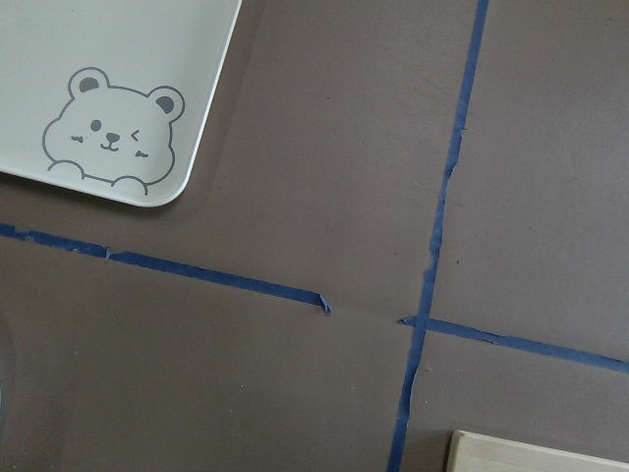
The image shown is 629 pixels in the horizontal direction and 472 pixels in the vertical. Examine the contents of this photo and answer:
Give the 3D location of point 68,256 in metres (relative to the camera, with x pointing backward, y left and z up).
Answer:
(-0.378, 0.206, -0.018)

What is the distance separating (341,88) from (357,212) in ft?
0.38

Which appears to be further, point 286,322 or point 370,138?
point 370,138

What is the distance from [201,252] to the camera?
38.6 cm

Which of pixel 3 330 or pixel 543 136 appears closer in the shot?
pixel 3 330

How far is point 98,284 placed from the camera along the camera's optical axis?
37.6 cm

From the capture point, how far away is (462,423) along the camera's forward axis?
37.7cm

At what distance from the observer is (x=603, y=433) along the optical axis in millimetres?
383

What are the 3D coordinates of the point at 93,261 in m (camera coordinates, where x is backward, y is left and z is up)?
(-0.379, 0.185, -0.022)

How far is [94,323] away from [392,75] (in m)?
0.34

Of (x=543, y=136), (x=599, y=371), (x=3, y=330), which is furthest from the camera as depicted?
(x=543, y=136)

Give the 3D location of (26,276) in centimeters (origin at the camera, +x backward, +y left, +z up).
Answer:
(-37.4, 23.9, -3.5)

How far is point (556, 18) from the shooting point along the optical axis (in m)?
0.44

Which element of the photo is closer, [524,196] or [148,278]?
[148,278]

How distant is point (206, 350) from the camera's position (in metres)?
0.37

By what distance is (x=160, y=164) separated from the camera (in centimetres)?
39.2

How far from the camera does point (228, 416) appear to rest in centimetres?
36.8

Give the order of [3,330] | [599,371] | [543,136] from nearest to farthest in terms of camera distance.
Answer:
1. [3,330]
2. [599,371]
3. [543,136]

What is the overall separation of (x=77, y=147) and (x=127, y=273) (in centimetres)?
11.9

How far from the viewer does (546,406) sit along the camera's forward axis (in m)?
0.38

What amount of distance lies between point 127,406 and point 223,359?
8.4cm

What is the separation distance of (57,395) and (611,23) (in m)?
0.60

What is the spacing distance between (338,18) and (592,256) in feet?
1.04
